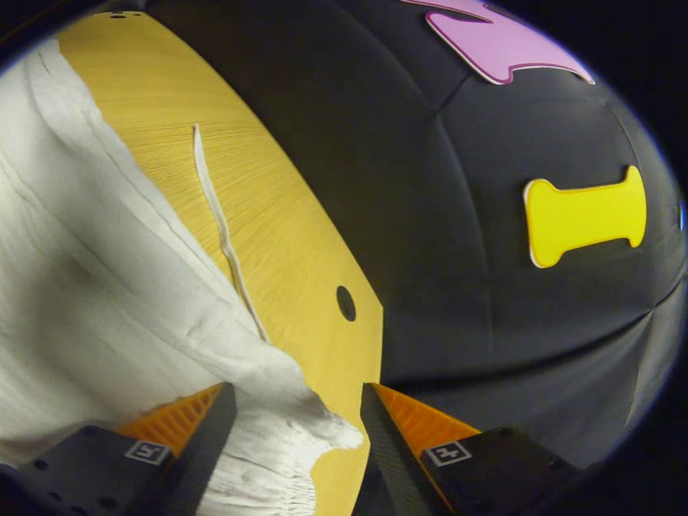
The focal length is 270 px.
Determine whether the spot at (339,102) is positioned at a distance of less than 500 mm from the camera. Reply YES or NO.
YES

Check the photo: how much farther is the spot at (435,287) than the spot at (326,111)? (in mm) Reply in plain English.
My estimate is 146 mm.

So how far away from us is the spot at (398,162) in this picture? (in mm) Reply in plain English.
It's about 351 mm away.

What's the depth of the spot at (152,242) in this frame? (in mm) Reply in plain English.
Approximately 113 mm.

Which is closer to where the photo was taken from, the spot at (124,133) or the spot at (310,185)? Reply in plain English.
The spot at (124,133) is nearer.

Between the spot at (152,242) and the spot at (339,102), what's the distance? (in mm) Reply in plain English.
Straight line: 328 mm.

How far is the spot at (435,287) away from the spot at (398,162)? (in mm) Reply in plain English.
Close to 262 mm.

